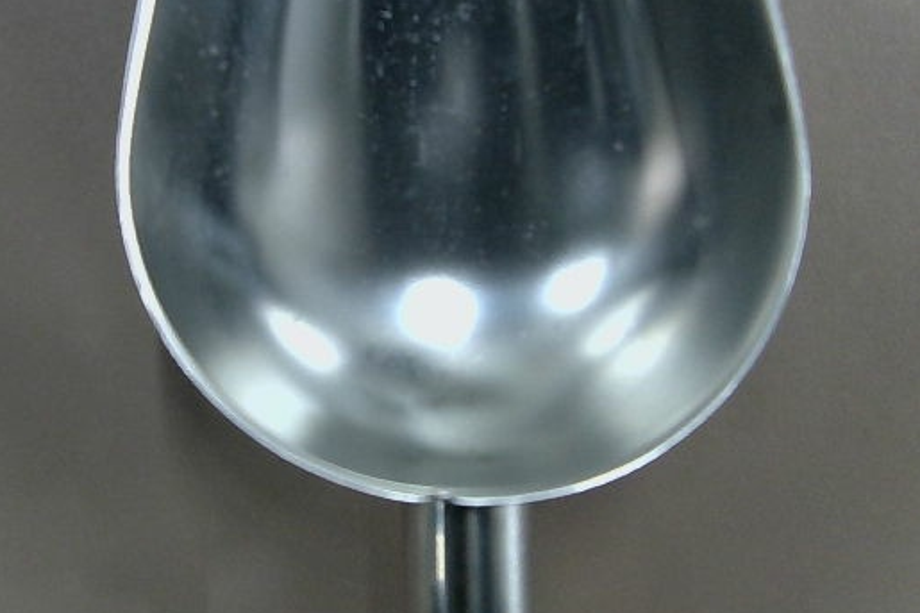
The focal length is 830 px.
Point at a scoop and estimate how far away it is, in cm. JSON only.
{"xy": [463, 176], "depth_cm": 15.2}
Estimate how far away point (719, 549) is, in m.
0.166
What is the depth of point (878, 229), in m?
0.162
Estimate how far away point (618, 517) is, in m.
0.165
